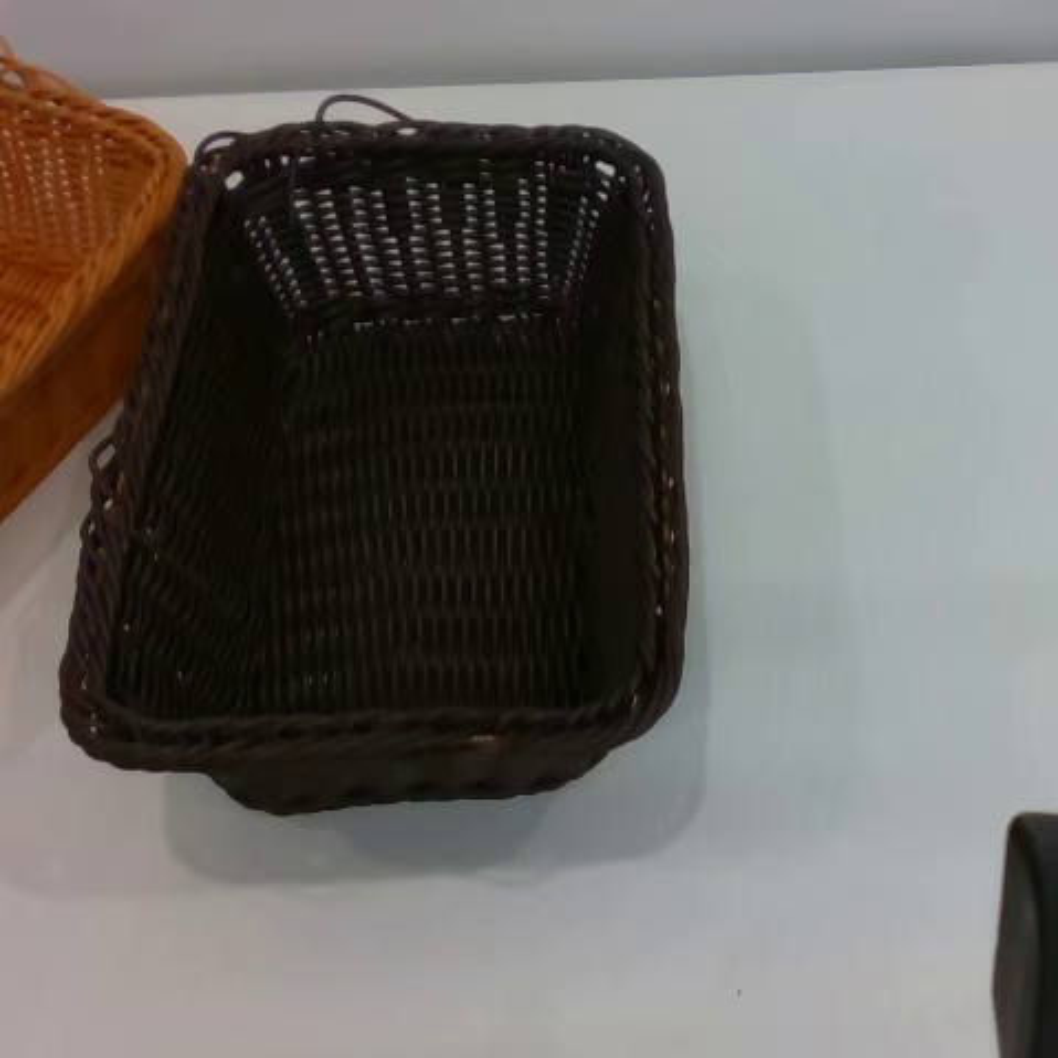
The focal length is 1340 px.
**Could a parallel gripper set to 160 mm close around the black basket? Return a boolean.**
False

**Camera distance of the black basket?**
579 mm

